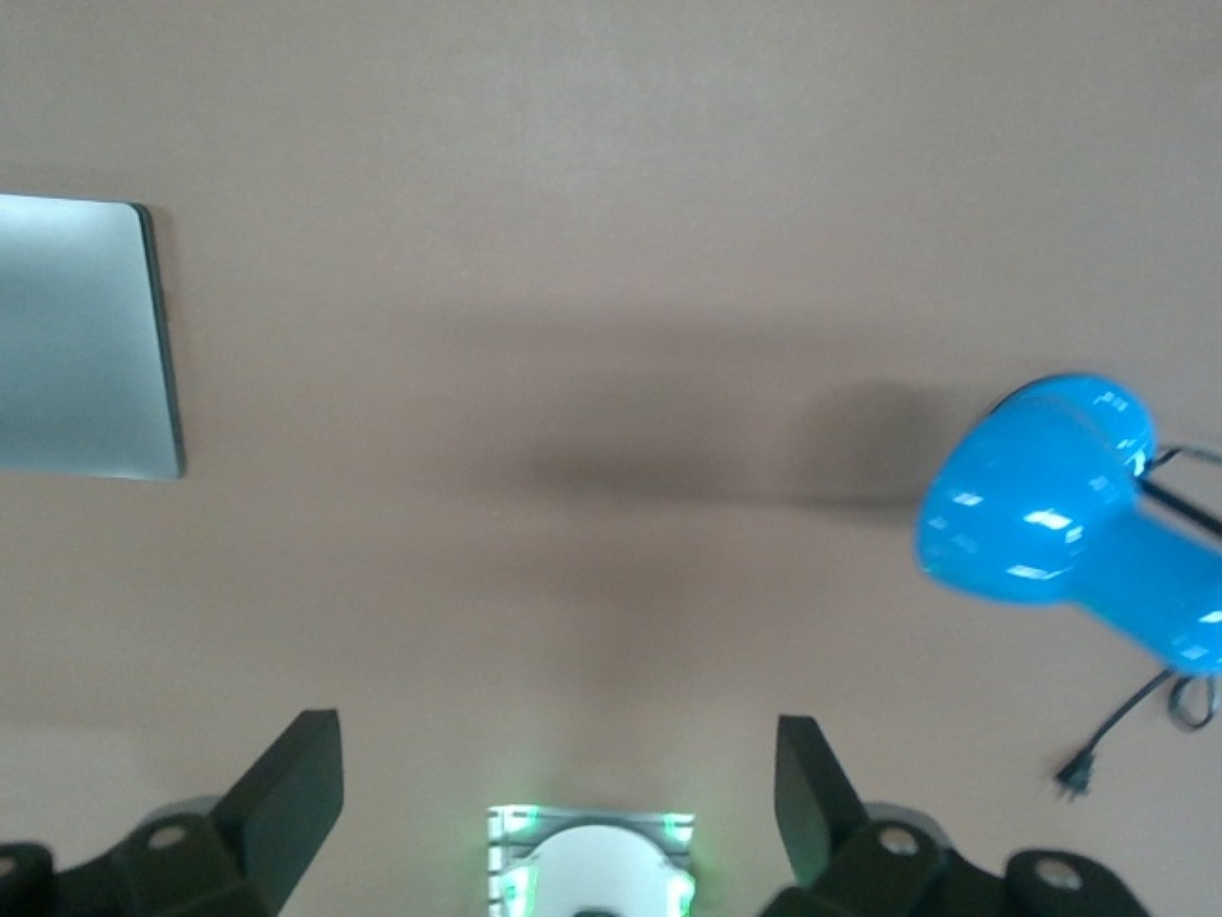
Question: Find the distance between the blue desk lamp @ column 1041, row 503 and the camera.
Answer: 33.8 centimeters

